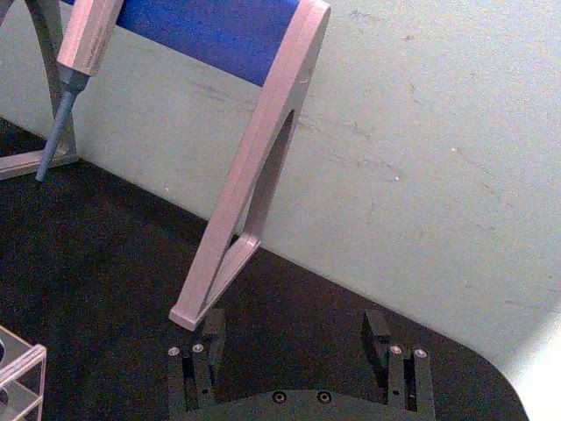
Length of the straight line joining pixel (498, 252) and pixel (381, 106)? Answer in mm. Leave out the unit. 206
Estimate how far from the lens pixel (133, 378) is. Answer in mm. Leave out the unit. 243
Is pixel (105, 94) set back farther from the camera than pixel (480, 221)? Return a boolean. True
